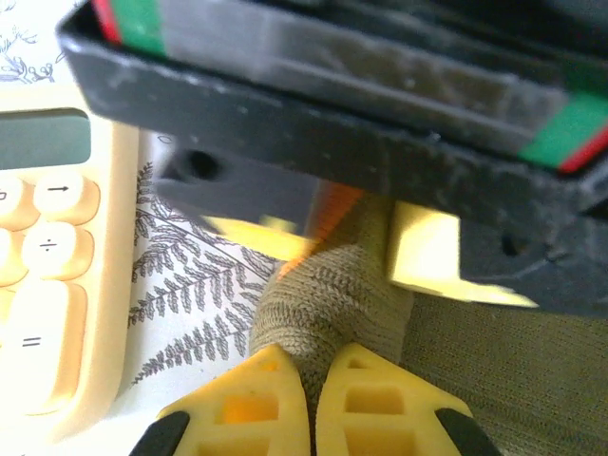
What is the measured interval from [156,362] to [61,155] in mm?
78

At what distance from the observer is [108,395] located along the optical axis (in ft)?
0.350

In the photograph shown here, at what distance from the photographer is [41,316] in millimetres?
101

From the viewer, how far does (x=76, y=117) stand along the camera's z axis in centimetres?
13.5

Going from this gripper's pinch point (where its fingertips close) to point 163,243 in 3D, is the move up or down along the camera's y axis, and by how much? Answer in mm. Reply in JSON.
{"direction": "up", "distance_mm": 30}

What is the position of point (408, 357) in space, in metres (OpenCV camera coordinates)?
(0.033, 0.042, 0.119)

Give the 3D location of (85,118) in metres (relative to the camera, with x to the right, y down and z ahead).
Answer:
(-0.081, -0.040, 0.135)

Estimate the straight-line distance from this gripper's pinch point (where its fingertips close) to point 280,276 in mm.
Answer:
24

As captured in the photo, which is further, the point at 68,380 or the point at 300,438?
the point at 68,380

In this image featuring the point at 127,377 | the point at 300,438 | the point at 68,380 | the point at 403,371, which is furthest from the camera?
the point at 127,377

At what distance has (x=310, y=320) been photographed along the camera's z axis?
86mm

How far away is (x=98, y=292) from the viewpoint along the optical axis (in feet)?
0.363

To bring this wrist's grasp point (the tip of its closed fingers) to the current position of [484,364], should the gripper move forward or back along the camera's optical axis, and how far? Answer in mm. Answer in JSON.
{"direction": "forward", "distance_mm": 28}

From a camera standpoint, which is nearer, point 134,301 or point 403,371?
point 403,371

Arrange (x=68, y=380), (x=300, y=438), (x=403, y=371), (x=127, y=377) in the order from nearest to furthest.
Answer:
(x=300, y=438), (x=403, y=371), (x=68, y=380), (x=127, y=377)

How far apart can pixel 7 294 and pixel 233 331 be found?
2.61 inches

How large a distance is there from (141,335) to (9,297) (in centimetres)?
3.9

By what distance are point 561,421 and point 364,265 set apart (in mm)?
87

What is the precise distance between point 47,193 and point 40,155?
0.063 feet

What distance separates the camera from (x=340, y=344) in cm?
8.7

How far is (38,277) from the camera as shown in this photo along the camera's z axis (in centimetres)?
10.8

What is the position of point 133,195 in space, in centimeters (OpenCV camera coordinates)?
(-6.3, -1.2, 13.5)

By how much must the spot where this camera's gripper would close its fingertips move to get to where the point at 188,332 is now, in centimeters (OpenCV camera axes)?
(-4.1, 0.0, 3.3)

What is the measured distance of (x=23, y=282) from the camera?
4.22 inches

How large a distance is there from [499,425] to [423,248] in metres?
0.074

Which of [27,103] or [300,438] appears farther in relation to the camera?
[27,103]

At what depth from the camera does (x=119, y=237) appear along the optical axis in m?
0.123
